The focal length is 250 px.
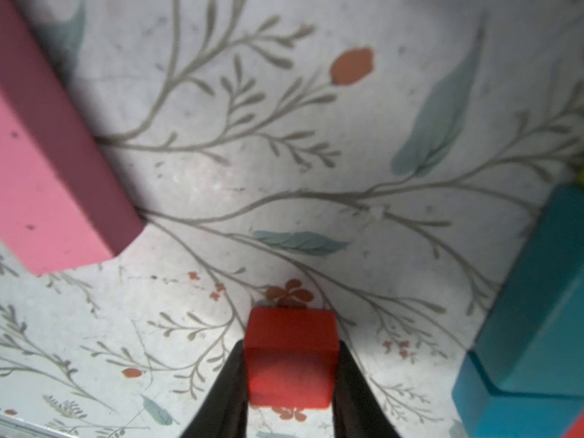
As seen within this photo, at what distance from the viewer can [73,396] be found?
132 millimetres

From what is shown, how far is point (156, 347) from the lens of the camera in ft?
0.349

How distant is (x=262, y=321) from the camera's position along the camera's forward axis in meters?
0.084

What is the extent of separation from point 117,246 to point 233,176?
35mm

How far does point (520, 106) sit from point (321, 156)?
1.77 inches

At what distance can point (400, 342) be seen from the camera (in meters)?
0.093

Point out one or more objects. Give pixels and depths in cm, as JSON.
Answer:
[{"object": "small red block", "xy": [290, 334], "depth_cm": 8.1}, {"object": "desk", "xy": [294, 151], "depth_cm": 6.2}, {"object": "teal block", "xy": [560, 303], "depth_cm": 6.0}, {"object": "pink block", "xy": [22, 151], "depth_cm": 5.2}]

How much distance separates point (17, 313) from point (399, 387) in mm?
163

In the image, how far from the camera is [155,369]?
11.4cm

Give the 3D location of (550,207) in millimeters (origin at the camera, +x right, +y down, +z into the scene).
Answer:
(65, -3, 62)

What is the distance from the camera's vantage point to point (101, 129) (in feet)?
0.207

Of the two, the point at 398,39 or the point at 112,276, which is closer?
the point at 398,39

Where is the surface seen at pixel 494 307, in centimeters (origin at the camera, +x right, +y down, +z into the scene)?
(6.6, 2.7, 8.0)

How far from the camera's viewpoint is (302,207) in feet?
0.228

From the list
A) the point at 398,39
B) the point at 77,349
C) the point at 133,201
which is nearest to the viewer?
the point at 398,39

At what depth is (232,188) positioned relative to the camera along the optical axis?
68 millimetres

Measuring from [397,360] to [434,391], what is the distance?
0.026 m
